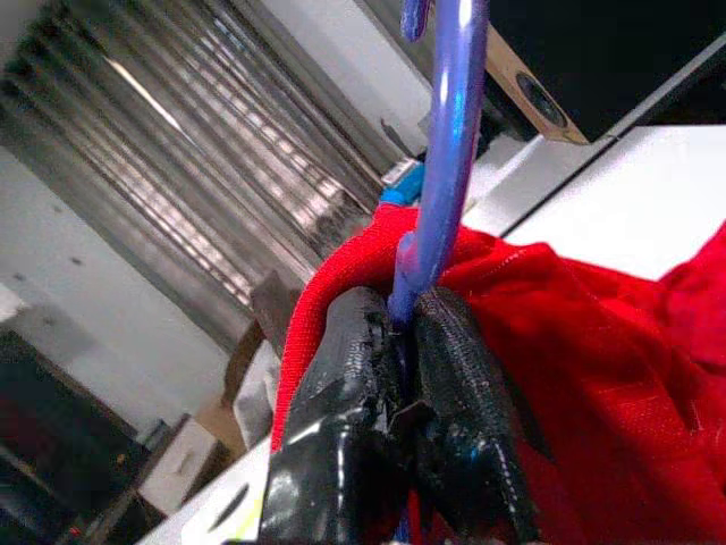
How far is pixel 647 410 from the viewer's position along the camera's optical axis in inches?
4.11

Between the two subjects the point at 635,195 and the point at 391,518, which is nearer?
the point at 391,518

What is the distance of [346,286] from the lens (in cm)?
9.8

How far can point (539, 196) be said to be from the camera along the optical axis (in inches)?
26.32

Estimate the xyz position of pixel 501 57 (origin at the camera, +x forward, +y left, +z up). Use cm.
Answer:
(73.6, -22.6, 34.8)

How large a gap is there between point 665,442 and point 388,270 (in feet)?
0.240

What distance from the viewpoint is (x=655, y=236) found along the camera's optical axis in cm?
38.5

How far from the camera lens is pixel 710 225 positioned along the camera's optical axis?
0.347m

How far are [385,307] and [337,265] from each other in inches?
0.84

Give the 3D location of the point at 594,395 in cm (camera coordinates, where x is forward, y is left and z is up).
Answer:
(10.7, -5.5, -2.9)

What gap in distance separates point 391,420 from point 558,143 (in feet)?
2.811

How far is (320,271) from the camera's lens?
4.08 inches

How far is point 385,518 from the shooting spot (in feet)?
0.188

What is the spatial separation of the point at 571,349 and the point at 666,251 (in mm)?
315

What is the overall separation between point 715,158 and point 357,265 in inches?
18.34

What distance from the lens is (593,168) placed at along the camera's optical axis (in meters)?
0.610

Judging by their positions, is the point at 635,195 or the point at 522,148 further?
the point at 522,148

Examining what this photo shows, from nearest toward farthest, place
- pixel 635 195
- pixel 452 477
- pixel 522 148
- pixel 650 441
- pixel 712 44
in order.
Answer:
pixel 452 477 → pixel 650 441 → pixel 635 195 → pixel 712 44 → pixel 522 148

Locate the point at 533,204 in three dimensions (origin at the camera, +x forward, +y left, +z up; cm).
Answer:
(66.5, -25.0, 9.7)

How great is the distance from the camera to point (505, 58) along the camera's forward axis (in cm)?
72.1

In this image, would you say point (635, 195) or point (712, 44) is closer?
point (635, 195)

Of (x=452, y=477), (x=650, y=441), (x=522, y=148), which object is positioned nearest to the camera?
(x=452, y=477)
